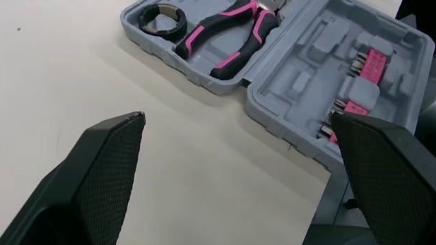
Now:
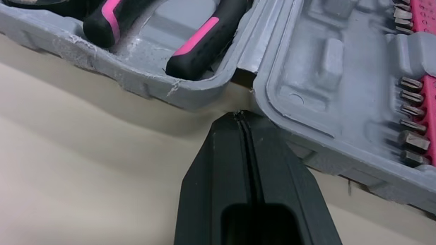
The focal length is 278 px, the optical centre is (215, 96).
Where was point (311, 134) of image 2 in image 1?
[268, 112]
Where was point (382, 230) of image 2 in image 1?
[298, 168]
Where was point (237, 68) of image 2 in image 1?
[242, 78]
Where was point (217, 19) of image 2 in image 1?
[239, 53]
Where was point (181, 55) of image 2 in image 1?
[218, 68]
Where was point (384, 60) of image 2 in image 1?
[334, 89]
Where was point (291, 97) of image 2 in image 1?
[269, 98]
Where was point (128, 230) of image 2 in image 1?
[180, 138]
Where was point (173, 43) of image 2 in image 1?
[216, 61]
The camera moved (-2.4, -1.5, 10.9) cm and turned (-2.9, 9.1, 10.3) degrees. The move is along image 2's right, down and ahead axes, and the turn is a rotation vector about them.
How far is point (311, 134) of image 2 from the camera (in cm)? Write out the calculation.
Same point in image 1: (268, 112)
Lens distortion: small
With the camera's turn undone = (268, 112) rotated by (2.9, -9.1, -10.3) degrees = (224, 92)
Shift in x = 224 - 311 = -87 px
Pixels from centre = 224 - 215 = 9 px
Depth = (focal length * move right - pixels from centre * move ahead) / shift = (278 * (-2.4) - 9 * 10.9) / (-87) = (-667.2 - 98.1) / (-87) = -765.3 / (-87) = 8.8 cm
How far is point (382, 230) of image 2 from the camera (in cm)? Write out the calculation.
Same point in image 1: (298, 168)
Lens distortion: too large to triangulate
Estimated depth ~ 9.6 cm
